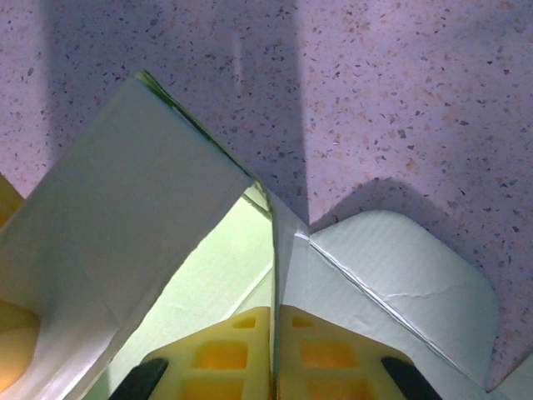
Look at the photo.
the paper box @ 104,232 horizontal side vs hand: left
